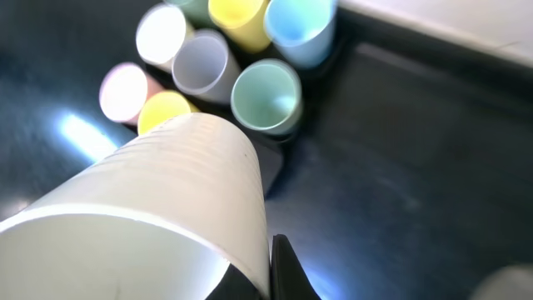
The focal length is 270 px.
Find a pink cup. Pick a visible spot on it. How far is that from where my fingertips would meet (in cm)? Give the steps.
Where the fingertips would meet: at (266, 249), depth ≈ 9.7 cm
Pink cup: at (128, 87), depth ≈ 34.6 cm
Forward = object depth − fingertip depth = 34.6 − 9.7 = 24.9 cm
Right of the fingertips ≈ -17.4 cm
Down from the fingertips ≈ -11.8 cm
Straight-line distance = √(forward² + right² + down²) = √(24.9² + (-17.4)² + (-11.8)²) = 32.6 cm
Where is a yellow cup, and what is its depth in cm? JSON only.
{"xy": [237, 15], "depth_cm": 32.5}
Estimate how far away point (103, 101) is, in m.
0.356
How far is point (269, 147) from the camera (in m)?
0.366
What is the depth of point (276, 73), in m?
0.298
